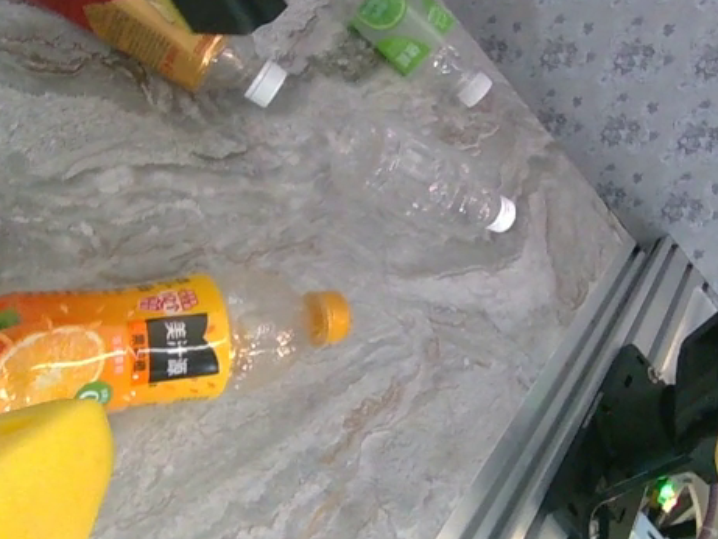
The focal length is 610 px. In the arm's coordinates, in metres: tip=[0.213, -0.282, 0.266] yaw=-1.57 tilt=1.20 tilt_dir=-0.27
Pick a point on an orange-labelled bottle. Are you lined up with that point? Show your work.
Orange-labelled bottle: at (70, 352)
Going straight down, the gripper lands: below the picture
Error right in the picture ≈ -0.039 m
Error up in the picture ≈ 0.073 m
Picture right, in the arm's axes = (cos(yaw), sin(yaw)) = (cos(-1.57), sin(-1.57)) = (0.001, -1.000)
Picture up, in the arm's axes = (-sin(yaw), cos(yaw)) = (1.000, 0.001)
Move = error right × picture right + error up × picture up = -0.039 × (0.001, -1.000) + 0.073 × (1.000, 0.001) = (0.073, 0.039) m
Target = tip + move = (0.213, -0.282) + (0.073, 0.039) = (0.286, -0.243) m
Length of the move = √(0.073² + 0.039²) = 0.083 m
Lined up (within 0.02 m)? 0.083 ≥ 0.02, so no
